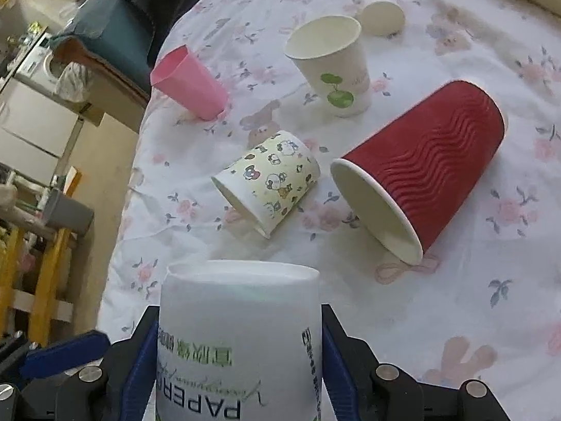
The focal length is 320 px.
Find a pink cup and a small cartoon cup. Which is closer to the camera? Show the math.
Pink cup: pixel (189, 82), depth ≈ 34.6 cm
Small cartoon cup: pixel (269, 179), depth ≈ 23.2 cm
Depths: 23.2 < 34.6
Closer to the camera: small cartoon cup
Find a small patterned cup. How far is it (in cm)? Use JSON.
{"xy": [375, 0], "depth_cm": 24.5}
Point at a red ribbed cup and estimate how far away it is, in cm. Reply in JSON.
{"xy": [421, 182], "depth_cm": 14.9}
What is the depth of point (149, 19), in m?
0.52
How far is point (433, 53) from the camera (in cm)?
24.0
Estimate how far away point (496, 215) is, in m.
0.17
